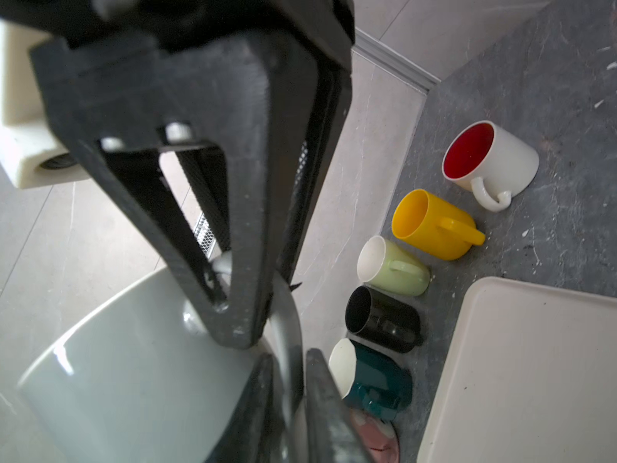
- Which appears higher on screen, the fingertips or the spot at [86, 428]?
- The fingertips
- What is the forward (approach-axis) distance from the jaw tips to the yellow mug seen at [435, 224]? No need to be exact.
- 27 cm
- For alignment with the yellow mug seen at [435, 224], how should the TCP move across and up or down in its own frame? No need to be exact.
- Right by 22 cm / down by 8 cm
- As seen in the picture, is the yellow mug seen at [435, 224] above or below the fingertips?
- Above
